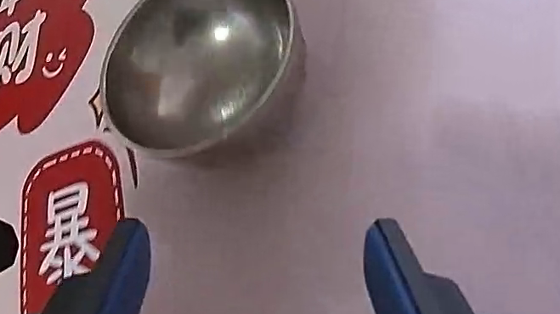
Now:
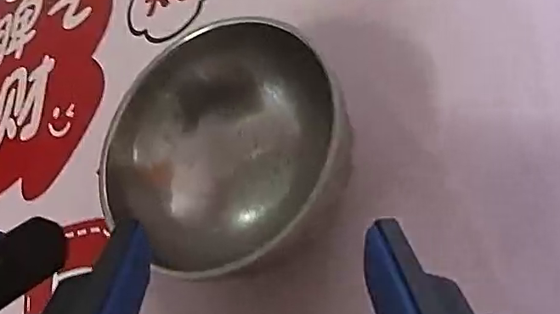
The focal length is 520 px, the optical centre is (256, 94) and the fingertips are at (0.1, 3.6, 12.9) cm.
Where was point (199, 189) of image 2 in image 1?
[182, 95]
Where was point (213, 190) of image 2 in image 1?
[194, 96]
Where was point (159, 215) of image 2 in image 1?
[149, 117]
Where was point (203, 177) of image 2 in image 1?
[186, 86]
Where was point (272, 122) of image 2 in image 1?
[242, 42]
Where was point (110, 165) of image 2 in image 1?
[104, 82]
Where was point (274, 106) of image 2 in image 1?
[243, 29]
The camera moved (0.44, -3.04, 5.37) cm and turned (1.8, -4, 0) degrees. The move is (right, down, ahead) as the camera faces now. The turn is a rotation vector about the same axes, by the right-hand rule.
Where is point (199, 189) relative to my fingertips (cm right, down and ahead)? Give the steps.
In image 1: (182, 95)
Lens distortion: small
Without the rotation = (182, 95) rotated by (-1.8, 4, 0) degrees = (219, 111)
Disparity in y = 111 − 189 = -78 px
Pixels from centre = 111 − 94 = 17 px
Depth = (focal length × move down − pixels from centre × move ahead) / disparity = (520 × (-3.04) − 17 × 5.37) / (-78) = (-1580.8 − 91.29) / (-78) = -1672.09 / (-78) = 21.4 cm
Right of the camera = (x − centre x) × depth / focal length = (199 − 256) × 21.4 / 520 = -2.3 cm
Down from the camera = (y − centre y) × depth / focal length = (189 − 94) × 21.4 / 520 = 3.9 cm
Offset = (right, down, depth) − fingertips = (-2.3, 3.9, 21.4) − (0.1, 3.6, 12.9) = (-2.4, 0.3, 8.5) cm
Between the fingers? no
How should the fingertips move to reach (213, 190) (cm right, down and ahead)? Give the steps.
In image 1: (194, 96)
Lens distortion: small
Without the rotation = (194, 96) rotated by (-1.8, 4, 0) degrees = (231, 112)
Disparity in y = 112 − 190 = -78 px
Pixels from centre = 112 − 94 = 18 px
Depth = (focal length × move down − pixels from centre × move ahead) / disparity = (520 × (-3.04) − 18 × 5.37) / (-78) = (-1580.8 − 96.66) / (-78) = -1677.46 / (-78) = 21.5 cm
Right of the camera = (x − centre x) × depth / focal length = (213 − 256) × 21.5 / 520 = -1.8 cm
Down from the camera = (y − centre y) × depth / focal length = (190 − 94) × 21.5 / 520 = 4.0 cm
Offset = (right, down, depth) − fingertips = (-1.8, 4.0, 21.5) − (0.1, 3.6, 12.9) = (-1.9, 0.4, 8.6) cm
Between the fingers? no
